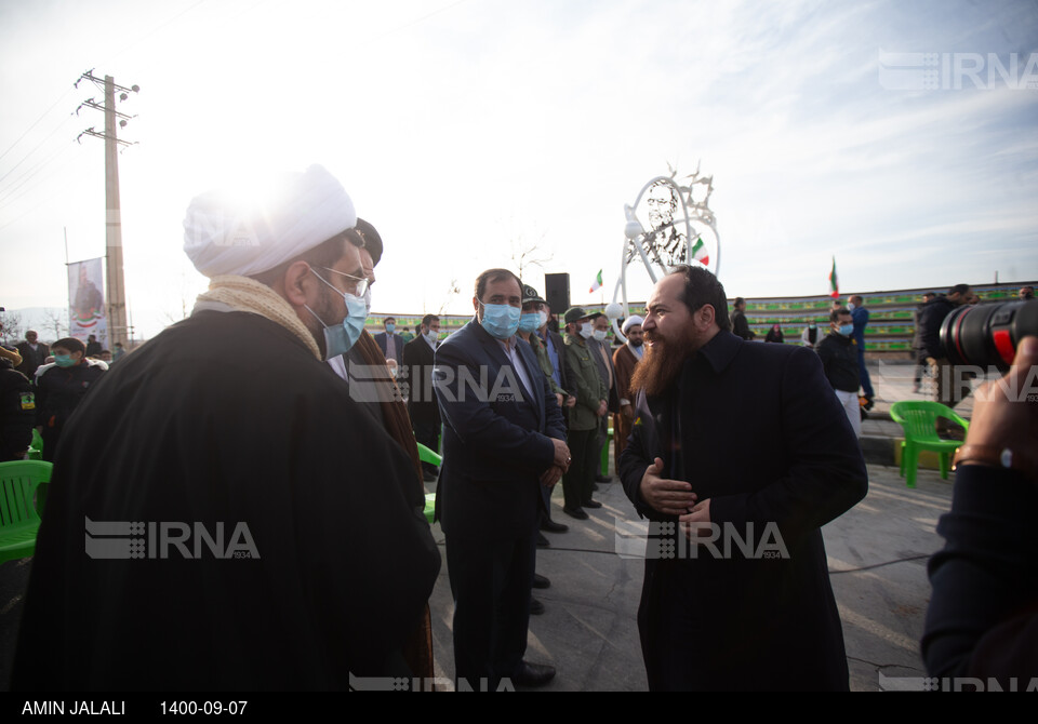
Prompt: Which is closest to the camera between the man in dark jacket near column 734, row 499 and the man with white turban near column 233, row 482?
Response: the man with white turban

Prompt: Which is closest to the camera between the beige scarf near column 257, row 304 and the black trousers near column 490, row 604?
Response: the beige scarf

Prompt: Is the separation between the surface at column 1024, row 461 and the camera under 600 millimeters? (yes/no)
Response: no

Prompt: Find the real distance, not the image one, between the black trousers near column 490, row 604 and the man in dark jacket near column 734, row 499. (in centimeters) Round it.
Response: approximately 109 centimeters

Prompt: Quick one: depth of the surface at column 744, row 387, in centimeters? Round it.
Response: approximately 176 centimeters

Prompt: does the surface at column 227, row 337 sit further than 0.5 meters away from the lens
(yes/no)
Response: yes

